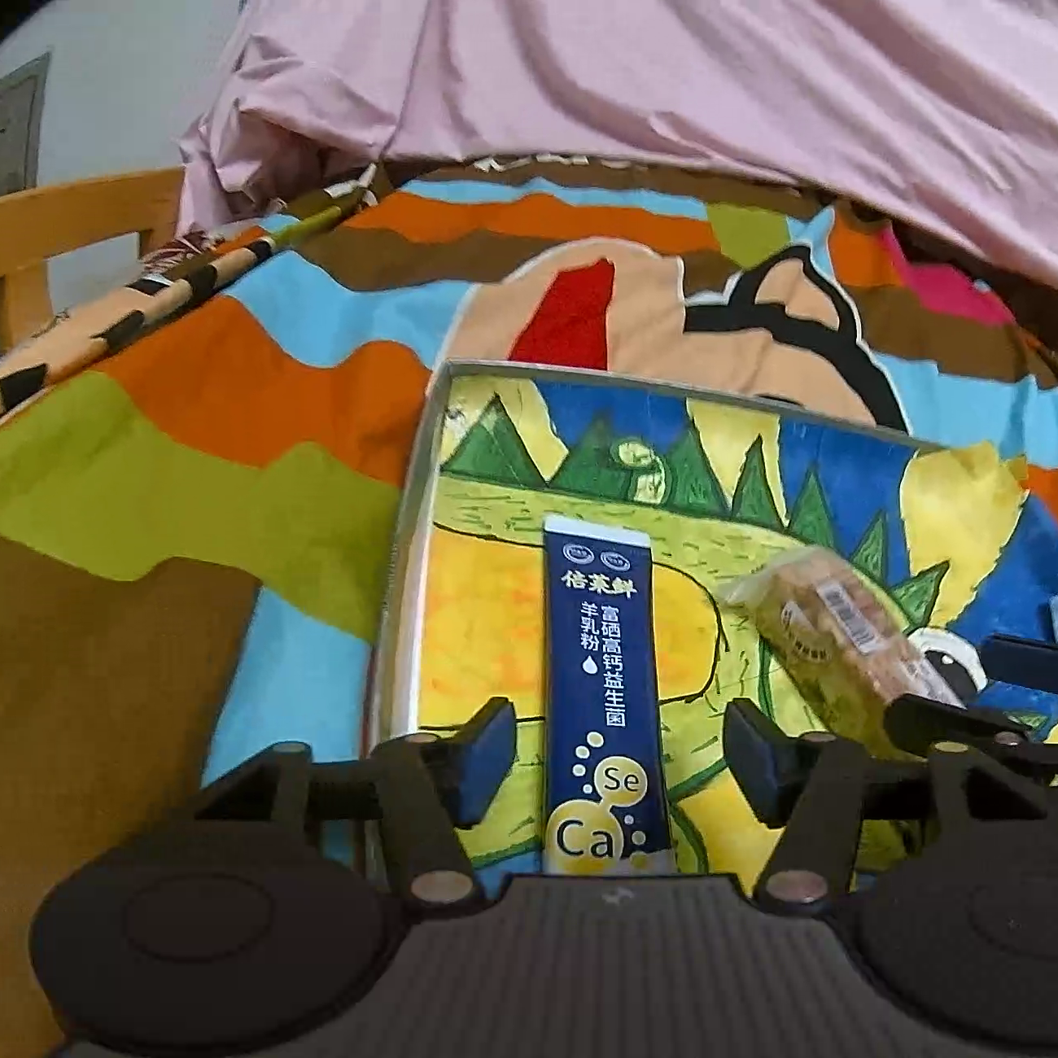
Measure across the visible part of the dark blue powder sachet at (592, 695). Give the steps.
True size ~ 3.7 cm
Edges: (547, 695), (657, 695)
Apparent size = 657 - 547 = 110 px
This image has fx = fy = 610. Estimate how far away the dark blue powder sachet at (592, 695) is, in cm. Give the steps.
Depth = focal length * true size / apparent size = 610 * 3.7 / 110 = 20.5 cm
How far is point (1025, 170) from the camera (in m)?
0.386
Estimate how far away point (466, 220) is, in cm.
35.8
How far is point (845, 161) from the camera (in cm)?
42.6
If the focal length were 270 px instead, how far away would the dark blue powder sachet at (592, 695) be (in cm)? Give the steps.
Depth = focal length * true size / apparent size = 270 * 3.7 / 110 = 9.1 cm
